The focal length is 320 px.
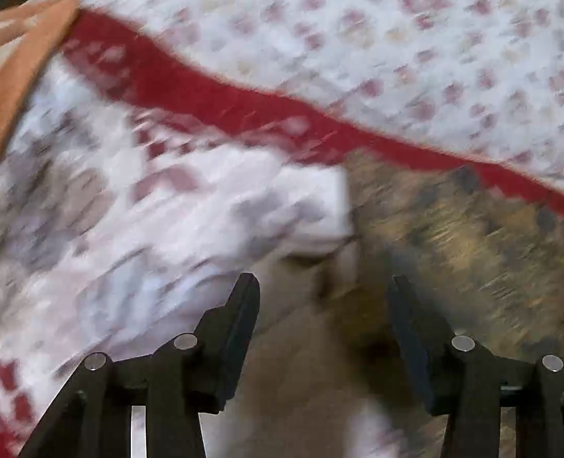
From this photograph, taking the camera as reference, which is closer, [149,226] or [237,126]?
[149,226]

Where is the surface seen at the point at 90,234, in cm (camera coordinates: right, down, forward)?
(-14.9, 0.7, 21.4)

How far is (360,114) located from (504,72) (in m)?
0.23

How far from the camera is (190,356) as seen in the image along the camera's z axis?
76mm

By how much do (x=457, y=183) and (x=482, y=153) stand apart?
175 mm

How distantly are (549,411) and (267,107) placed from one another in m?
0.35

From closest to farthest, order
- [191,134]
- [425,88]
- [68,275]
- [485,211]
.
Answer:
[68,275], [485,211], [191,134], [425,88]

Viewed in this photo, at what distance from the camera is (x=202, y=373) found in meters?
0.07

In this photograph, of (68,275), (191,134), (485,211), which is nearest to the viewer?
(68,275)

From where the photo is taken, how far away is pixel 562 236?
0.844ft

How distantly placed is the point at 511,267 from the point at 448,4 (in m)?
0.35

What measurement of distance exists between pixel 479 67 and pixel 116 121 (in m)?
0.46

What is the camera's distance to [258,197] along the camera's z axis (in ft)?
0.78

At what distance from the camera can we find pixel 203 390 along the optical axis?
68 millimetres

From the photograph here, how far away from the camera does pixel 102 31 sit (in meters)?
0.28

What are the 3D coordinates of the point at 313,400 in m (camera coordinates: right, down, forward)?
(0.015, 0.094, 0.156)

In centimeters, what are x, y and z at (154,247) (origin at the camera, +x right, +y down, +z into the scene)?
(-8.9, 1.3, 20.9)

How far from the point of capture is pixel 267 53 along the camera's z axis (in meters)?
0.37

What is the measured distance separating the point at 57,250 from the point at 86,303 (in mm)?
59

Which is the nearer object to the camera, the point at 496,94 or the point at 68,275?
the point at 68,275

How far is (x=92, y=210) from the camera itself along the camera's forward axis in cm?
22.9

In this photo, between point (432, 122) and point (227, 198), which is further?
point (432, 122)

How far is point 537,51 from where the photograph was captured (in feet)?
0.99
